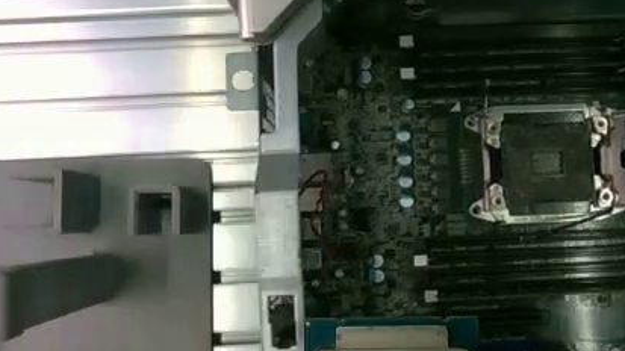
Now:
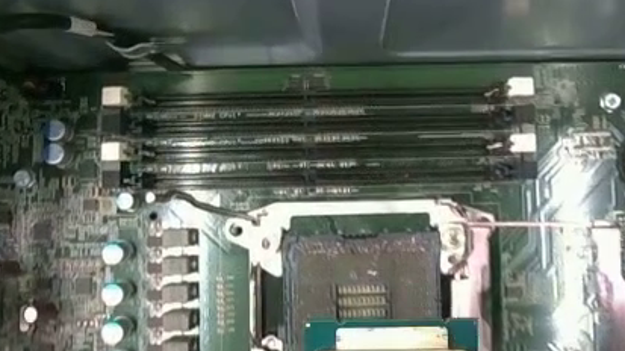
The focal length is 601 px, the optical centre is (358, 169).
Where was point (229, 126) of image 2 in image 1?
[466, 60]
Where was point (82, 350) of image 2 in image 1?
[381, 195]
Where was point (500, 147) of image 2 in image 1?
[624, 71]
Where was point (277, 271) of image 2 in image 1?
[497, 145]
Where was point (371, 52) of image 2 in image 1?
[551, 15]
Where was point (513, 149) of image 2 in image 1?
out of view
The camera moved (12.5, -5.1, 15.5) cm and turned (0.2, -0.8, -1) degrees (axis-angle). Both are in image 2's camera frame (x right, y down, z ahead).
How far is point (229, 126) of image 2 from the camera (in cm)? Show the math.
In image 1: (466, 60)
Lens distortion: small
Without the rotation = (466, 60) rotated by (-0.2, 0.8, 1) degrees = (476, 64)
Parallax in x = 476 - 229 = 247 px
Pixels from centre = 476 - 358 = 118 px
Depth = (focal length * move right - pixels from centre * move ahead) / parallax = (601 * 12.5 - 118 * 15.5) / 247 = (7512.5 - 1829) / 247 = 5683.5 / 247 = 23.0 cm
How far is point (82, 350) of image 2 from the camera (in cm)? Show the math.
In image 1: (381, 195)
Lens distortion: small
Without the rotation = (381, 195) rotated by (-0.2, 0.8, 1) degrees = (389, 198)
Parallax in x = 389 - 82 = 307 px
Pixels from centre = 389 - 358 = 31 px
Depth = (focal length * move right - pixels from centre * move ahead) / parallax = (601 * 12.5 - 31 * 15.5) / 307 = (7512.5 - 480.5) / 307 = 7032 / 307 = 22.9 cm
